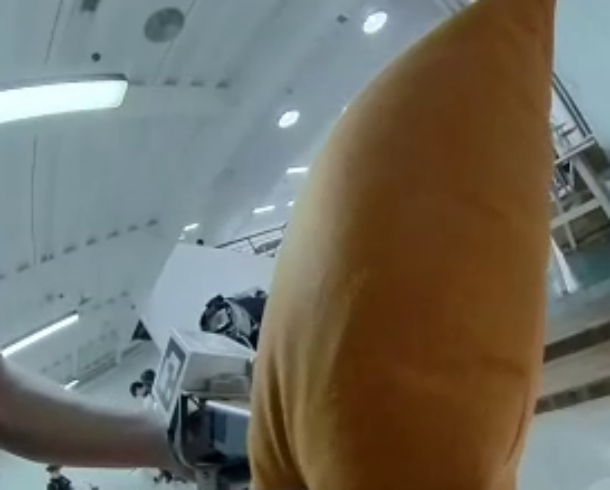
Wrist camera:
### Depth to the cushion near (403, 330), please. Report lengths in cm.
7 cm

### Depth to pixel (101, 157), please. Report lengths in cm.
273 cm

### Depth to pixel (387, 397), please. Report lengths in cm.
7 cm

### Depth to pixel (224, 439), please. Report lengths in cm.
20 cm

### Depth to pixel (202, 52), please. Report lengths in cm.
240 cm

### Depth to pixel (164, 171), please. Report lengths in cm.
342 cm

